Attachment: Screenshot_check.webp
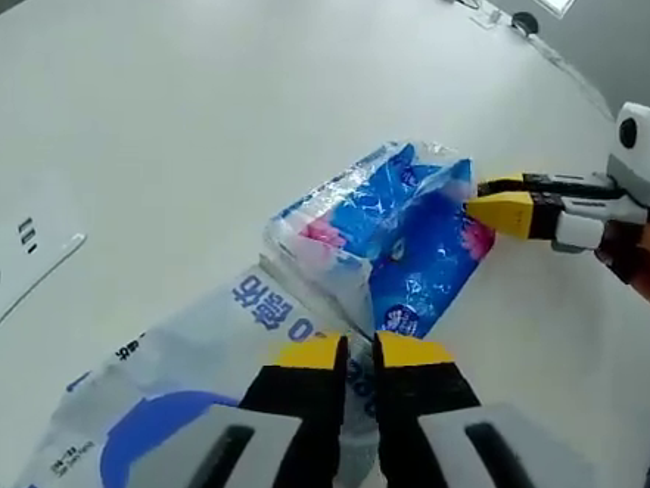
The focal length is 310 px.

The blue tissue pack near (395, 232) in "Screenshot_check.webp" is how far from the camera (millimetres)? Somewhere near 155 millimetres.
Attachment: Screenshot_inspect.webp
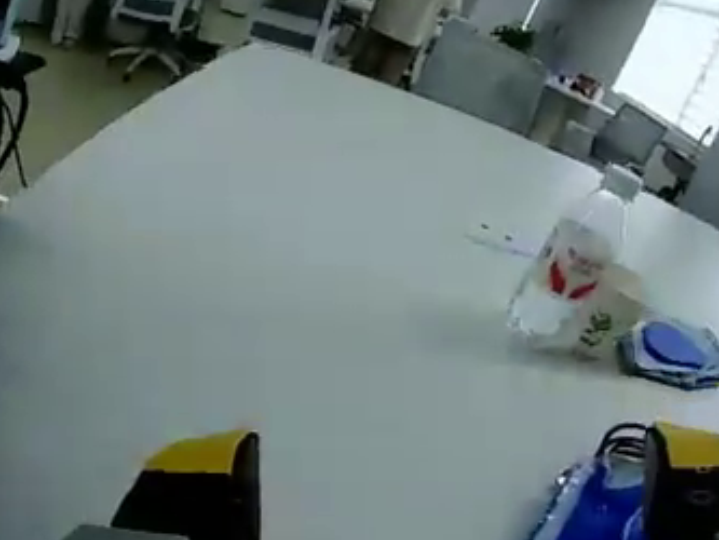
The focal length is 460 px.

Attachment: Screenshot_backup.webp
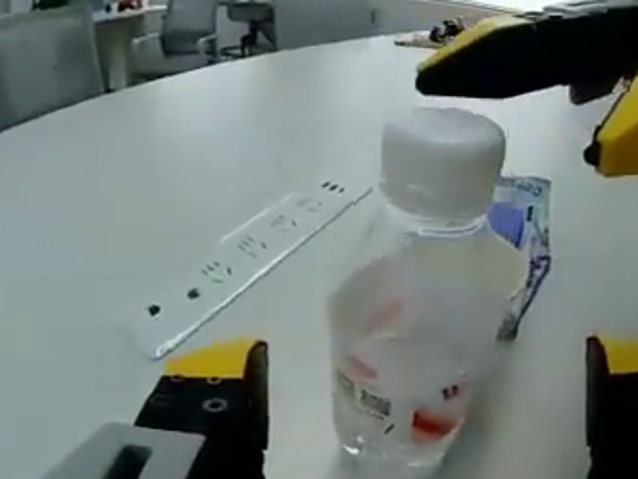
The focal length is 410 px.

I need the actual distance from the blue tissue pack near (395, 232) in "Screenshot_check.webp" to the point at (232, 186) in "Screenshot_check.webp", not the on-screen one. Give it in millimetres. Around 102 millimetres.
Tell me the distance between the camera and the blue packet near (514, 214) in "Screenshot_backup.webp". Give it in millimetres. Maybe 359 millimetres.
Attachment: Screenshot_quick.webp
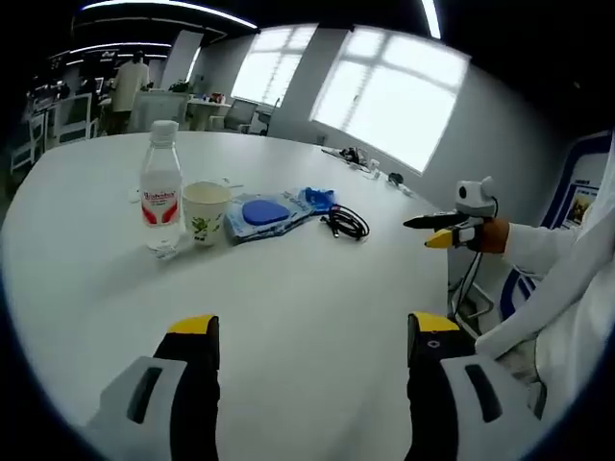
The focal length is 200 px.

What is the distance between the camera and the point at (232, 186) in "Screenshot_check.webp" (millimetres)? The depth is 184 millimetres.
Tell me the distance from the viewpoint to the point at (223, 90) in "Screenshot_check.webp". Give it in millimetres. 221 millimetres, roughly.
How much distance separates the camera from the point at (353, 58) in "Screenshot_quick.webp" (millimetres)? Roughly 2020 millimetres.
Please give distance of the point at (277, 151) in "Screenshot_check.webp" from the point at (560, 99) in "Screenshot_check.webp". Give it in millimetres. Somewhere around 672 millimetres.
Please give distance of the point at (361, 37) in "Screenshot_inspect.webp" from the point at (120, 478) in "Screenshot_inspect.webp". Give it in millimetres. It comes to 2935 millimetres.
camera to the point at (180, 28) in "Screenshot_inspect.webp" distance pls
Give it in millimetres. It's about 2523 millimetres away.
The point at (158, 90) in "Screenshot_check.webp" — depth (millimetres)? It's roughly 204 millimetres from the lens.
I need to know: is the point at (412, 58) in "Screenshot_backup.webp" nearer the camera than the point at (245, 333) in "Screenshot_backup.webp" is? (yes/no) No.
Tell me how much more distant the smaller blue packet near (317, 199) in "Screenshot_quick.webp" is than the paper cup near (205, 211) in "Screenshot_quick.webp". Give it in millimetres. Approximately 312 millimetres.
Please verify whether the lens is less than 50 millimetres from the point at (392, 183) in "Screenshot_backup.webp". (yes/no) No.
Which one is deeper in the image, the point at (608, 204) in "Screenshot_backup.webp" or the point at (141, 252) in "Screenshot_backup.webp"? The point at (608, 204) in "Screenshot_backup.webp", by depth.
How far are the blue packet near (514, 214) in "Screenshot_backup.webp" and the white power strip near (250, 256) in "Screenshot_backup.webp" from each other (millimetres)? About 248 millimetres apart.
